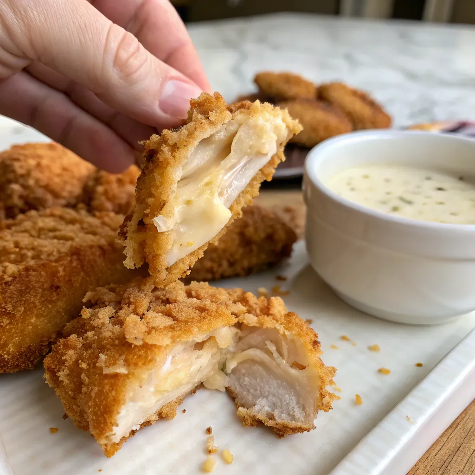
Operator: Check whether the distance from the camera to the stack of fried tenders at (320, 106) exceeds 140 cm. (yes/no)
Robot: no
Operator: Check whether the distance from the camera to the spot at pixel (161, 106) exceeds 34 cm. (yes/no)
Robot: yes
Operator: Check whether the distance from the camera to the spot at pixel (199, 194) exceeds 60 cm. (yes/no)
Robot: no
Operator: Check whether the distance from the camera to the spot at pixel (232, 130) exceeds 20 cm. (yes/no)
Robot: yes
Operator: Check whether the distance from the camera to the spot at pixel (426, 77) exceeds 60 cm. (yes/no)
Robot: yes
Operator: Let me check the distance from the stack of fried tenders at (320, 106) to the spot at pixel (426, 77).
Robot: approx. 34.4 cm
